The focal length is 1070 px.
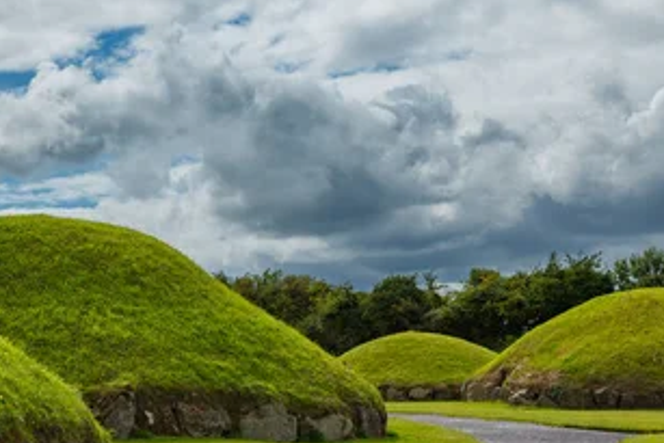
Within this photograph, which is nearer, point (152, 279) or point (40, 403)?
point (40, 403)

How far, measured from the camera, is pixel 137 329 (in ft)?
144

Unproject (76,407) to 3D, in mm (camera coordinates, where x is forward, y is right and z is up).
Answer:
(23467, -5706, -4172)

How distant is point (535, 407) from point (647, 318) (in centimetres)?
1364

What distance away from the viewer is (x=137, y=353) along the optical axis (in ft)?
137

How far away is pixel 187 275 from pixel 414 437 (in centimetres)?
1459

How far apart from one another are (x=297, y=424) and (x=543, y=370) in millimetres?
40354

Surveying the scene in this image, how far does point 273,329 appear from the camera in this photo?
48168 mm

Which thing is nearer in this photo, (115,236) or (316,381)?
(316,381)

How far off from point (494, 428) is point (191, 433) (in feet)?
52.5

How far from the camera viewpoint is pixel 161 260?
171 ft

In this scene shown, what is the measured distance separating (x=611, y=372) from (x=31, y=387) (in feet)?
191

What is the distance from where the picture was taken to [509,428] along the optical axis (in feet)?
160

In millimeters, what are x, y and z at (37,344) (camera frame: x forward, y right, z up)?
(42209, -11858, -4986)

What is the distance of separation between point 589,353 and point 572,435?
113ft

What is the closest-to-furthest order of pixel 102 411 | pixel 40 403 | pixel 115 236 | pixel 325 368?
pixel 40 403 → pixel 102 411 → pixel 325 368 → pixel 115 236

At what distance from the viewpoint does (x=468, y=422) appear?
54.6 meters

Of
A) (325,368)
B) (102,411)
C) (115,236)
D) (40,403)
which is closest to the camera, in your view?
(40,403)

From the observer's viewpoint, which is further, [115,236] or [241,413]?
[115,236]

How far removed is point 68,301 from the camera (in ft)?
152

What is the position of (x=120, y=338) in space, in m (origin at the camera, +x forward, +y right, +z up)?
(42.71, -8.59, -4.75)

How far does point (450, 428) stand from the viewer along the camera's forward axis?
48528 millimetres

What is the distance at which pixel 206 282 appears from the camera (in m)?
52.0
